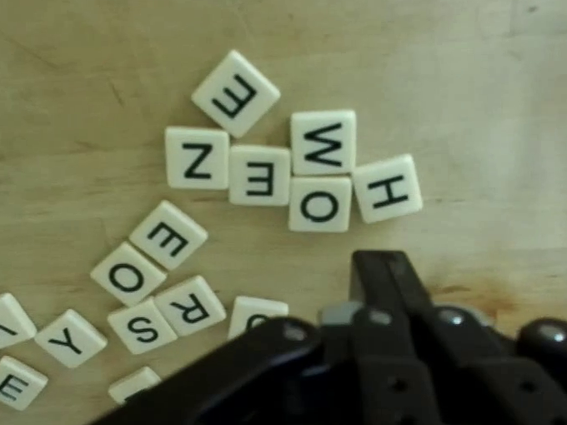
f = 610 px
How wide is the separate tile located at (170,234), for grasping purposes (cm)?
1.8

